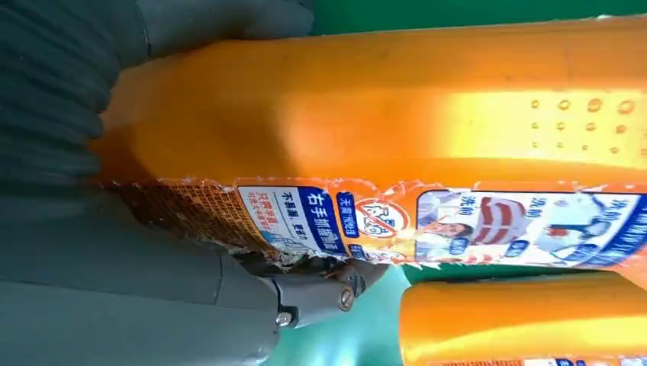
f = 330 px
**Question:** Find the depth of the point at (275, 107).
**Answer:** 9 centimetres

